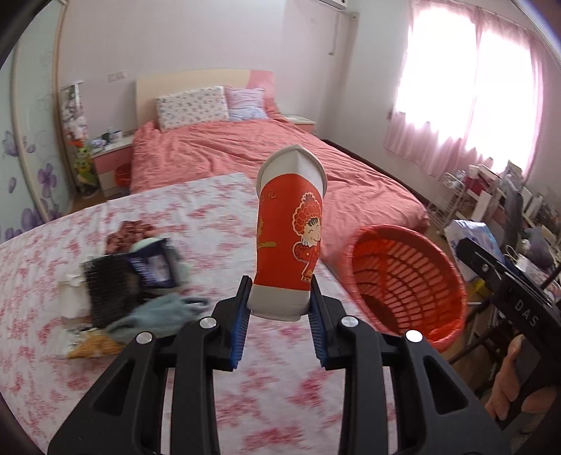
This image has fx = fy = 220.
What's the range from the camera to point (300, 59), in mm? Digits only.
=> 2085
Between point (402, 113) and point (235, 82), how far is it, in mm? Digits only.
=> 1883
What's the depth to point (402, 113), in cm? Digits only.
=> 194.1
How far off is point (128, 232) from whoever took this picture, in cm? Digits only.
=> 27.0
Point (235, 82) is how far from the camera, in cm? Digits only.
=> 183.5
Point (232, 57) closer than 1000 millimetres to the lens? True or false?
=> false
